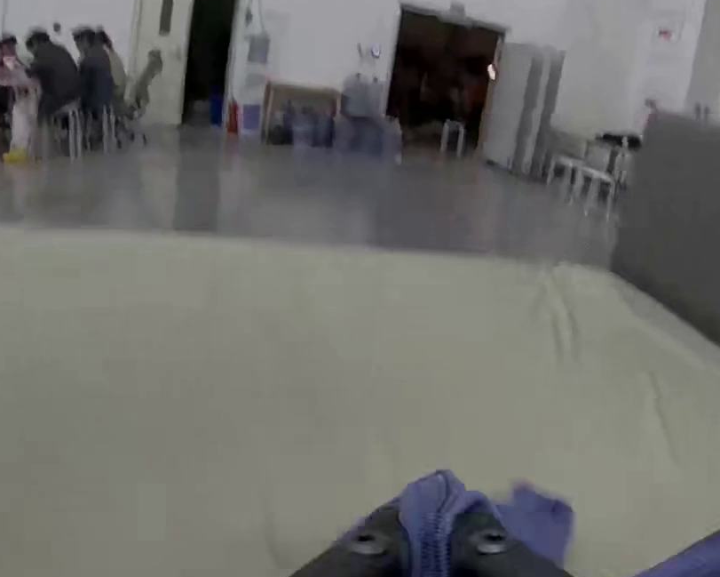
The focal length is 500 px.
Let me know the depth of the point at [521, 46]. Answer in meters. A rough figure will do. Answer: About 6.2 m.
At what distance from the camera does the point at [15, 195] appear (meters)? A rough figure will do. Answer: About 3.0 m.
I want the one farther from the camera, the point at [614, 63] or the point at [201, 20]. Answer: The point at [614, 63].
Is the point at [227, 55] nearer the camera than the point at [617, 423], or is it the reverse? Answer: The point at [617, 423].
How far is the point at [138, 55] from where the picture was taken (meters)? A rough figure will do. Answer: About 5.9 m.
